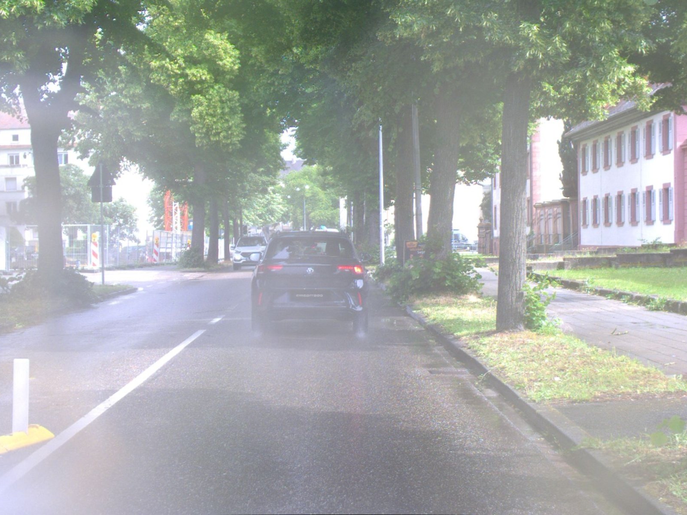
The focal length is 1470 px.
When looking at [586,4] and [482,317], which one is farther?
[482,317]

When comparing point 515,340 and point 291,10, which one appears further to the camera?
point 291,10

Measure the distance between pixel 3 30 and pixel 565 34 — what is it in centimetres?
725

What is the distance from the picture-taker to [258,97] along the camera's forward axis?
79304 mm

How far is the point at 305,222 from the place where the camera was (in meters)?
21.2

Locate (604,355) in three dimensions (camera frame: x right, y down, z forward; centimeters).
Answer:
(275, 103, 1550)

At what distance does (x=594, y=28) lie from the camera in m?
18.4

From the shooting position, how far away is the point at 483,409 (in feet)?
40.8

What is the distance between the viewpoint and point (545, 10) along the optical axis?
19274mm

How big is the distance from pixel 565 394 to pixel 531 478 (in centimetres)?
347

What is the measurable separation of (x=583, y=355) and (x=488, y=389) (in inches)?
73.9

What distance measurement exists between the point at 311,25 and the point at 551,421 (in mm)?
28227

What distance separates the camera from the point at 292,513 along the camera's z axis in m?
7.95

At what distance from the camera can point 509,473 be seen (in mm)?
9302

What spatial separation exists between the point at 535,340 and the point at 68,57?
17846 millimetres

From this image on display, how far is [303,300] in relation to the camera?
2091 cm

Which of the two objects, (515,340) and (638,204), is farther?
(638,204)

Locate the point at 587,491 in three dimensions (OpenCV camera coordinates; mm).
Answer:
(1440, 1369, 8686)

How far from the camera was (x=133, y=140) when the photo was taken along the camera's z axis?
227 feet

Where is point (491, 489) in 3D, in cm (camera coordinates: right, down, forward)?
(87, 136, 865)

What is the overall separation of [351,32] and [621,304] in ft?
61.4

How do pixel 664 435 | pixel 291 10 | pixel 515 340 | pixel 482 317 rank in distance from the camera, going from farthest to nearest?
pixel 291 10 → pixel 482 317 → pixel 515 340 → pixel 664 435

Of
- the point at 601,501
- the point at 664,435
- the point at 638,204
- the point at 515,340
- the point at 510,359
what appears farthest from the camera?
the point at 638,204
